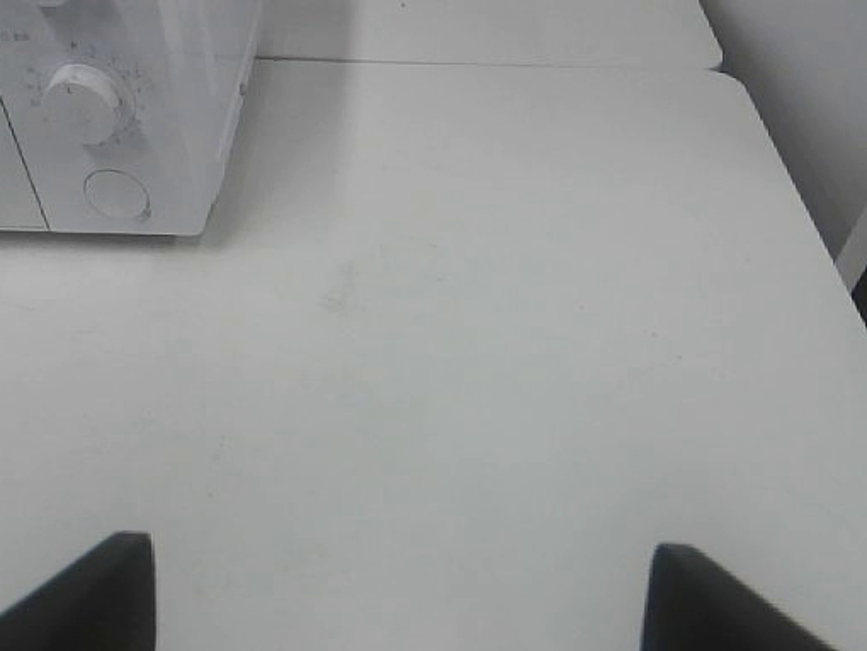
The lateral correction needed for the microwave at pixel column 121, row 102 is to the left.
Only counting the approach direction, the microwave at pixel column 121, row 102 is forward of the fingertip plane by 37.3 centimetres.
